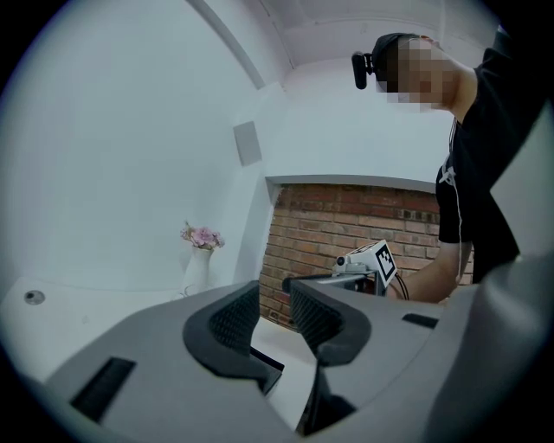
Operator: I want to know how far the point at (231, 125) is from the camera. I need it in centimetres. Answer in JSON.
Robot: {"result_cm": 62.4}
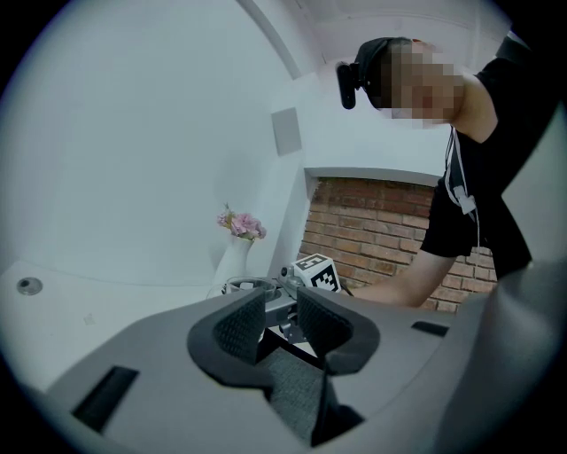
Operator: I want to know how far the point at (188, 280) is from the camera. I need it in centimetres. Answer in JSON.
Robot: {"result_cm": 40.3}
